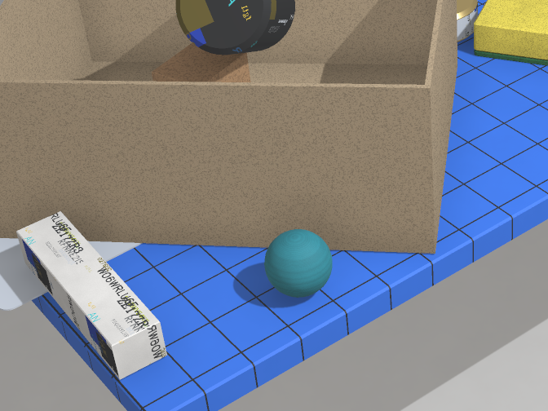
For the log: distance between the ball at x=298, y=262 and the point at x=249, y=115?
approximately 0.126 m
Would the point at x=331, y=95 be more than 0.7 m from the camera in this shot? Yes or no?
yes
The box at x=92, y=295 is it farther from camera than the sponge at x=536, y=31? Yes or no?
no
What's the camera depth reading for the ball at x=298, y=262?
approximately 1.051 m
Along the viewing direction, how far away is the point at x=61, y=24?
approximately 1.321 m
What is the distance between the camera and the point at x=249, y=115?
approximately 1.054 m
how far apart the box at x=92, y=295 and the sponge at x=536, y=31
approximately 0.544 m
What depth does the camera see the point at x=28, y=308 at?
approximately 2.169 m
